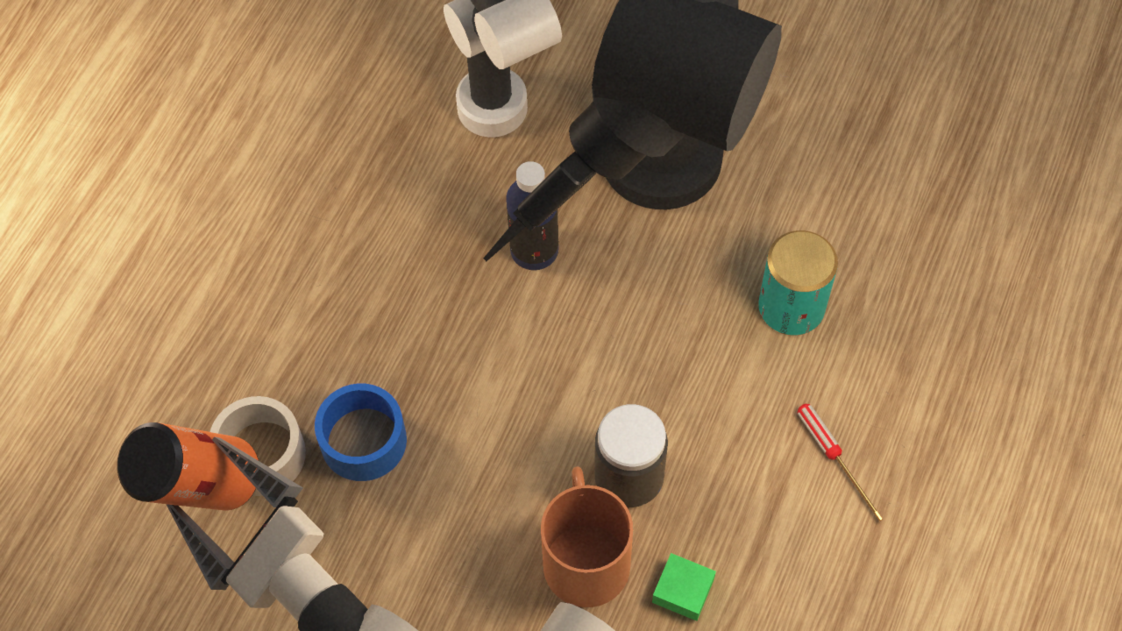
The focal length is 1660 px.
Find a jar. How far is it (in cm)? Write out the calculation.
Pixel: (631, 454)
Edge pixels: (595, 454), (665, 457)
Apparent size = √((665 − 595)² + (457 − 454)²) = 70 px
Real size ≈ 7.0 cm
Distance = focal length × real size ÷ apparent size = 1660 × 7.0 ÷ 70 = 166.0 cm
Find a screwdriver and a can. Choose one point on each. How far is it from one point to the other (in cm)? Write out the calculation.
Screwdriver: at (828, 444), depth ≈ 175.0 cm
Can: at (182, 468), depth ≈ 136.7 cm
Offset across the image ≈ 59.3 cm
Depth offset = 175.0 − 136.7 = 38.3 cm
Straight-line distance = √(offset across the image² + depth offset²) = √(59.3² + 38.3²) = 70.6 cm
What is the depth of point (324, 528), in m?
1.73
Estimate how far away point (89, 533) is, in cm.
173.4
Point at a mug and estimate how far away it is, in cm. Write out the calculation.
Pixel: (586, 543)
Edge pixels: (541, 536), (632, 536)
Apparent size = 632 − 541 = 91 px
Real size ≈ 9.2 cm
Distance = focal length × real size ÷ apparent size = 1660 × 9.2 ÷ 91 = 167.8 cm
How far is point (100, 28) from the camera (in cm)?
203.6
